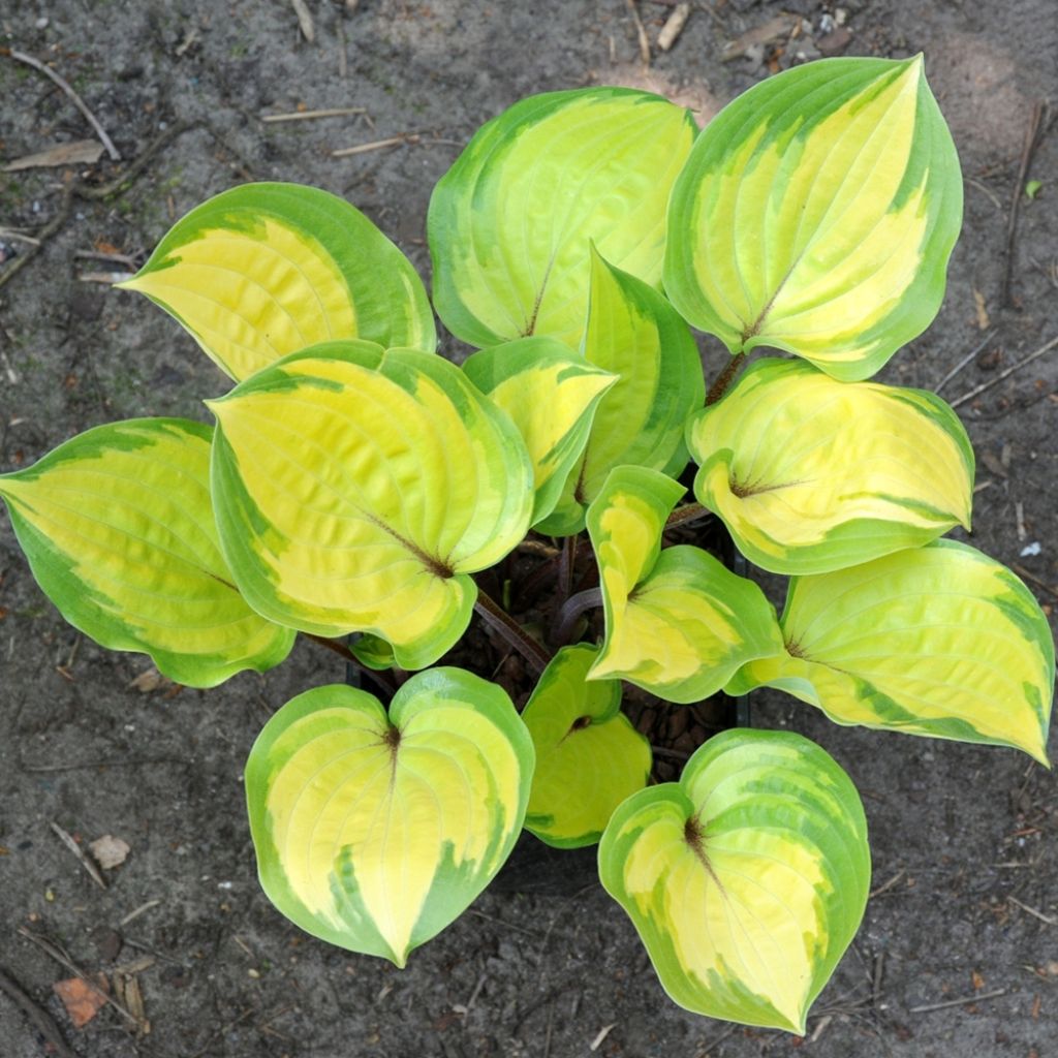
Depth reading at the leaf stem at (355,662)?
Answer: ~62.3 centimeters
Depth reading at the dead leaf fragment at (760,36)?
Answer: ~80.0 centimeters
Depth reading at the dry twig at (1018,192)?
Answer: ~78.7 centimeters
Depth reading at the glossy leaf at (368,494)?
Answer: ~52.4 centimeters
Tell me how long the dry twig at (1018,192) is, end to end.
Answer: ~10.0 centimeters
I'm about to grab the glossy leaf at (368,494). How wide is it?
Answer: ~10.1 centimeters
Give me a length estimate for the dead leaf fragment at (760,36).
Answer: ~4.2 centimeters
